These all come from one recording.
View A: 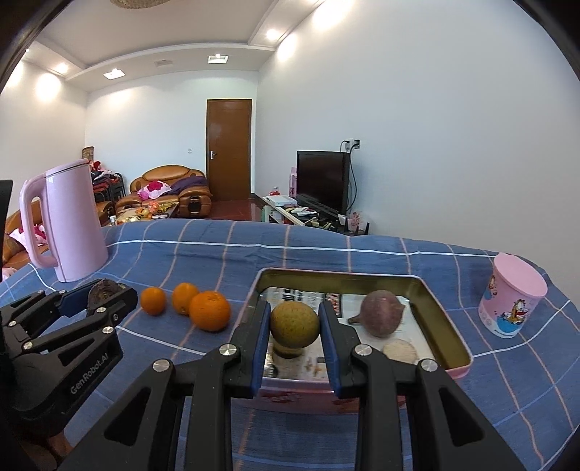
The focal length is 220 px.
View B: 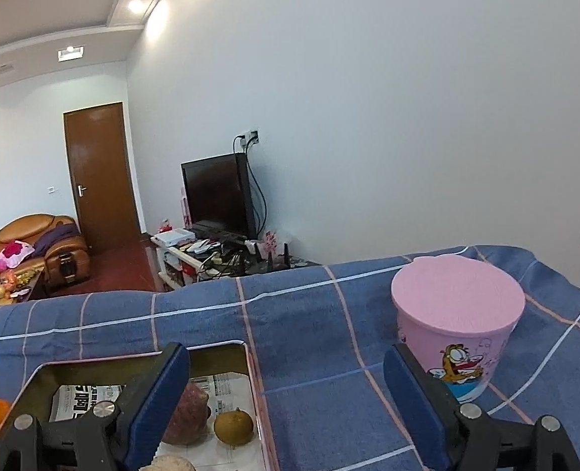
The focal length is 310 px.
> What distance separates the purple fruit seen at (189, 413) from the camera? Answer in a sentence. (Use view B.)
It's about 16.3 cm away.
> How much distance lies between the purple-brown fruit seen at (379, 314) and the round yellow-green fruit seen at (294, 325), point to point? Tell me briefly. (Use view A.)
13.0 cm
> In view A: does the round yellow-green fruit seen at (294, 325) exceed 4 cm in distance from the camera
yes
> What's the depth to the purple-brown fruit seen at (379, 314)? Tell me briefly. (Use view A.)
Estimated at 20.1 cm.
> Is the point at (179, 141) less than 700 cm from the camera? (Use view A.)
yes
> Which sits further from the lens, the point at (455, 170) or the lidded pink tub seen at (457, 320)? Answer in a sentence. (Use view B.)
I'd go with the point at (455, 170).
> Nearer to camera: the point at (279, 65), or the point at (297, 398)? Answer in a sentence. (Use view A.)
The nearer one is the point at (297, 398).
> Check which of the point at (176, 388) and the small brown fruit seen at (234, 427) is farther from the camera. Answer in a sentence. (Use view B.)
It's the small brown fruit seen at (234, 427).
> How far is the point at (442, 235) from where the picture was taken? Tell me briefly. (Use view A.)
Around 96.5 cm.
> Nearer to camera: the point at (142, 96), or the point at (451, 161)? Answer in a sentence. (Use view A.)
The point at (451, 161) is nearer.
